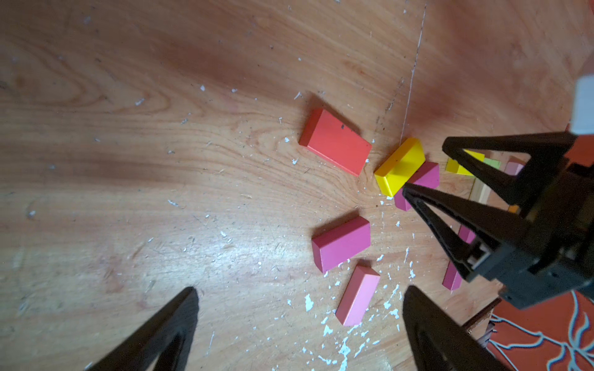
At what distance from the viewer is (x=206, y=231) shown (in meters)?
0.147

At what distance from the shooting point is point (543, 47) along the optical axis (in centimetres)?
32.3

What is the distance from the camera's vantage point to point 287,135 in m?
0.158

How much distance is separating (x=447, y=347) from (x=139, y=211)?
159mm

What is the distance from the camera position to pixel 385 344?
0.312 metres

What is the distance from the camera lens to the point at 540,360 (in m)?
0.529

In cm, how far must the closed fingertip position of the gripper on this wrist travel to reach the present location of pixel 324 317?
16.7

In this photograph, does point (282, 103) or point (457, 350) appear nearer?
point (457, 350)

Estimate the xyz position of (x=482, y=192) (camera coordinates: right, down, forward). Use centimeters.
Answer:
(27.8, 1.9, 31.5)

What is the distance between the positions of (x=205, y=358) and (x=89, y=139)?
173 mm

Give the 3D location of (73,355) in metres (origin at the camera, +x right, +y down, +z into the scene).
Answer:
(-0.139, 0.101, 0.127)

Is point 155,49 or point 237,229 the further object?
point 237,229

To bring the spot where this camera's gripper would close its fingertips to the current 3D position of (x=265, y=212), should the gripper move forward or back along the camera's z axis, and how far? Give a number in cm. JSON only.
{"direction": "forward", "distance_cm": 7.0}

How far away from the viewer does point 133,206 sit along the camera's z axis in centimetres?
12.3

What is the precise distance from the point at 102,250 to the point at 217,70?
0.395 ft

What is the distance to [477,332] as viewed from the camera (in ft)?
1.735

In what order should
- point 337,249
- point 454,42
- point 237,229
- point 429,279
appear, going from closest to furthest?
point 237,229, point 337,249, point 454,42, point 429,279

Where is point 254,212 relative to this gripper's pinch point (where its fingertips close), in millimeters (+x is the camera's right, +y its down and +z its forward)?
(-35, -26, 65)

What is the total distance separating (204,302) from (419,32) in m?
0.289

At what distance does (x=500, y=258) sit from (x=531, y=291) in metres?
0.023

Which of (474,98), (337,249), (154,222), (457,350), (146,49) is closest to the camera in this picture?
(457,350)

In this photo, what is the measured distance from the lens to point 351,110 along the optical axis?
180mm

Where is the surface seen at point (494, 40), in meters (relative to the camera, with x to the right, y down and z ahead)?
(0.239, -0.161, 0.255)

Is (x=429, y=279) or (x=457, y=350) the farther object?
(x=429, y=279)

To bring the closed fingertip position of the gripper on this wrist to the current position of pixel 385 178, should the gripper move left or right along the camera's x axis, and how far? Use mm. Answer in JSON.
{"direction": "right", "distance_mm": 82}

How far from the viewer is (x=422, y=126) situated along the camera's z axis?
0.230 meters

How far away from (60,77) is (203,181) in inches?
3.07
